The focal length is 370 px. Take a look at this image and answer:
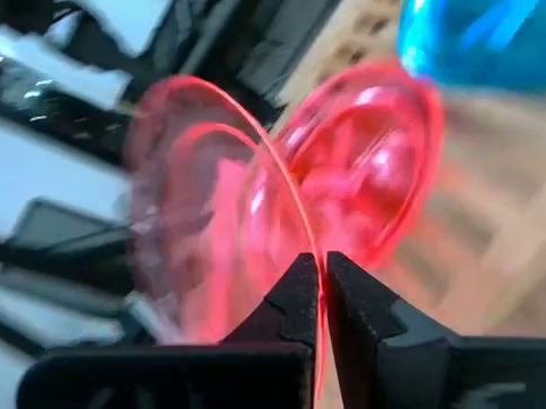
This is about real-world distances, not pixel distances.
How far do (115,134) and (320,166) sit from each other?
3.442 meters

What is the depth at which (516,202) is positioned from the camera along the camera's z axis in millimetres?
149

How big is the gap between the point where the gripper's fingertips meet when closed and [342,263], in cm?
1.5

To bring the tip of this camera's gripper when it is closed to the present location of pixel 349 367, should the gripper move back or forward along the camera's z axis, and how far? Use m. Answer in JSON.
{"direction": "back", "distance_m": 0.033}

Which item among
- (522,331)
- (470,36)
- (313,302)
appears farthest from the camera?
(522,331)

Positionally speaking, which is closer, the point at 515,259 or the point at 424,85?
the point at 515,259

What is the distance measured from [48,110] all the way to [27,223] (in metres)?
1.634

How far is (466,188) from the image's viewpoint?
169mm

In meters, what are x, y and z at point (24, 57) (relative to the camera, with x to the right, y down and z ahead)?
(-1.908, -1.131, 2.879)

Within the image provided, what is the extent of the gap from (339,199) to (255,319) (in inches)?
6.76

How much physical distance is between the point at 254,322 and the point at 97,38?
64.9cm

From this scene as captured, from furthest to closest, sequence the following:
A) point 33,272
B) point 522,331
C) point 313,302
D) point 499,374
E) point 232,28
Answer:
point 232,28
point 33,272
point 522,331
point 313,302
point 499,374

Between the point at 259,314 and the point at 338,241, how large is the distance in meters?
0.155

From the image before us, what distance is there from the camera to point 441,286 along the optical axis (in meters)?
0.161

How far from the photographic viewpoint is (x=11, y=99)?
3.004 meters

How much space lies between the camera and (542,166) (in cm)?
14.6

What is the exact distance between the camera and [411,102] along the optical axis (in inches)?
7.95

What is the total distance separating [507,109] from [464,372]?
17.3 centimetres

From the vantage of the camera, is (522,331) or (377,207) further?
(522,331)

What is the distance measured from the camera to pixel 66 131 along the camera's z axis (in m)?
3.213

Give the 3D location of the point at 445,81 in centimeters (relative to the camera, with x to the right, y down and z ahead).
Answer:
(9.6, -6.8, 20.0)

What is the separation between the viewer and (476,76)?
0.185m

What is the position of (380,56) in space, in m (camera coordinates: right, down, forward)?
(0.078, -0.108, 0.264)

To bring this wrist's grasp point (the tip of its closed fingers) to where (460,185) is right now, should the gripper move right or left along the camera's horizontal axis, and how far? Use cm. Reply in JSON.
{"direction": "right", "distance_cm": 7.5}

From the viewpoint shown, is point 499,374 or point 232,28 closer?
point 499,374

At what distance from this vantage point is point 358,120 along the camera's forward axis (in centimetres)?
24.0

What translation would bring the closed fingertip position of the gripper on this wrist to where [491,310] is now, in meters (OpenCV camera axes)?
(0.074, 0.024, 0.036)
